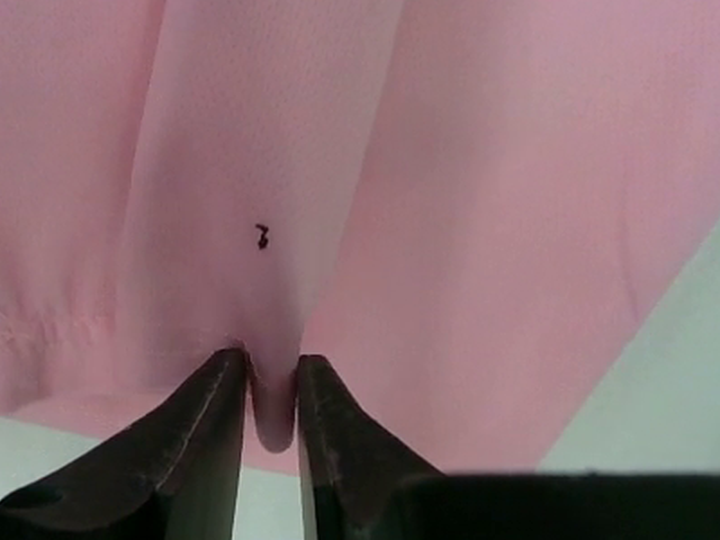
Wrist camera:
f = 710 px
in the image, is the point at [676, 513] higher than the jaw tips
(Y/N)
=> N
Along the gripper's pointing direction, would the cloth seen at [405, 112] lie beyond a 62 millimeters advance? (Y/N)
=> N
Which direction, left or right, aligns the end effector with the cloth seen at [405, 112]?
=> right
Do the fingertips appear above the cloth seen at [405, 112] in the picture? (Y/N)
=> N
